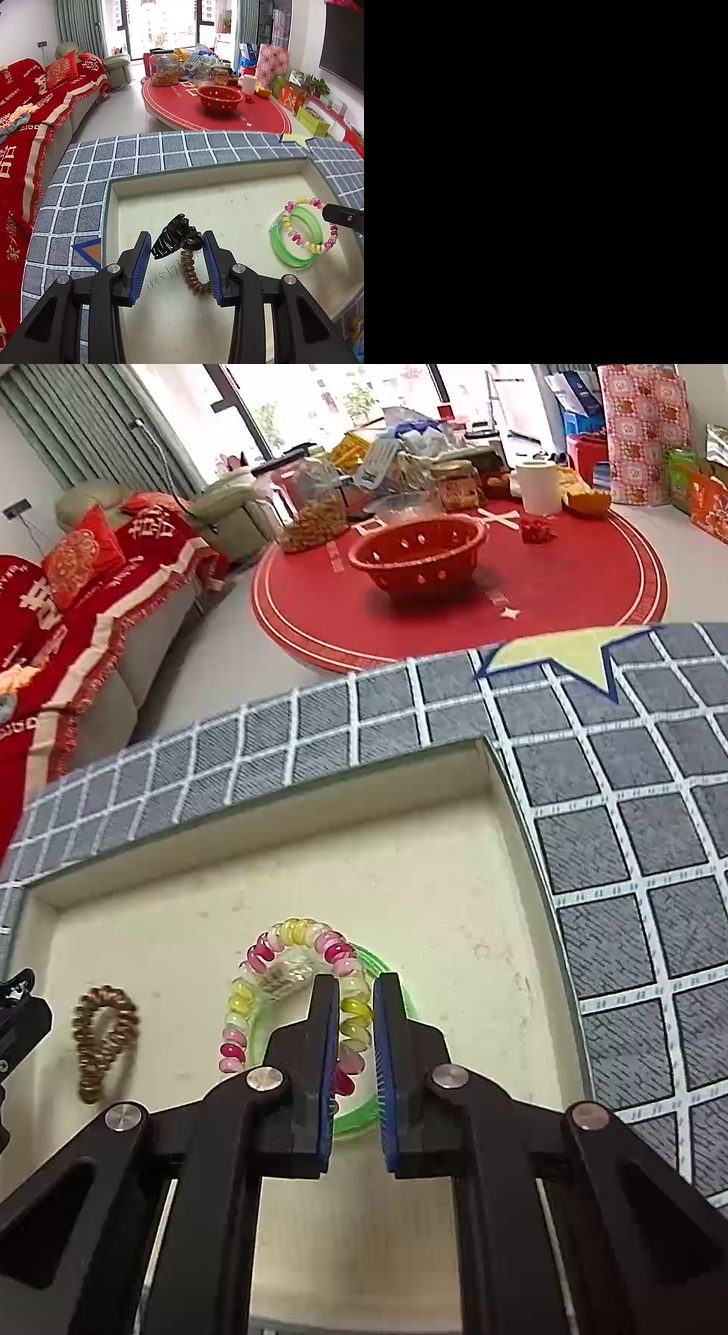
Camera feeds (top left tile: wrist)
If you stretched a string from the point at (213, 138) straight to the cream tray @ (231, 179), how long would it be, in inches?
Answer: About 4.2 inches.
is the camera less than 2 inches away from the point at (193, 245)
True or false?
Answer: False.
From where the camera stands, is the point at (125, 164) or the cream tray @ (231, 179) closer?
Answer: The cream tray @ (231, 179).
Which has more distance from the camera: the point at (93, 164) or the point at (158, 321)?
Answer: The point at (93, 164).
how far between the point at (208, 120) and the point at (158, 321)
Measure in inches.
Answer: About 22.7 inches.
